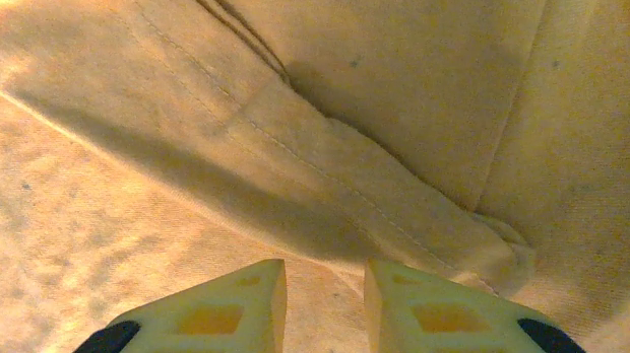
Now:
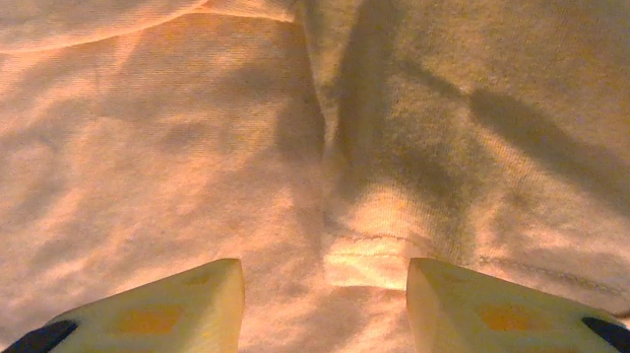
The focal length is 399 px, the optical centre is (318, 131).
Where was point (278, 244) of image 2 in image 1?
out of view
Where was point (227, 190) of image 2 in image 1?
out of view
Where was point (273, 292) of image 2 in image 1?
out of view
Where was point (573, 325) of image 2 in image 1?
on the gripper
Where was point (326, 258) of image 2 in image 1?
out of view
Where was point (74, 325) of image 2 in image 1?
on the gripper
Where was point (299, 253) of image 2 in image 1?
out of view
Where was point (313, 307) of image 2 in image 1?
out of view
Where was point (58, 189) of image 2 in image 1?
out of view
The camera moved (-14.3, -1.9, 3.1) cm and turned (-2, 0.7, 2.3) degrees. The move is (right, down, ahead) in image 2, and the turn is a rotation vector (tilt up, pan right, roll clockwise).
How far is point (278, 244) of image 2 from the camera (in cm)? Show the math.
Match in image 1: out of view, so can't triangulate
Depth by eye ≈ 12.7 cm
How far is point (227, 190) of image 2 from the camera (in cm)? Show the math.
Match in image 1: out of view, so can't triangulate
Depth by eye ≈ 12.8 cm
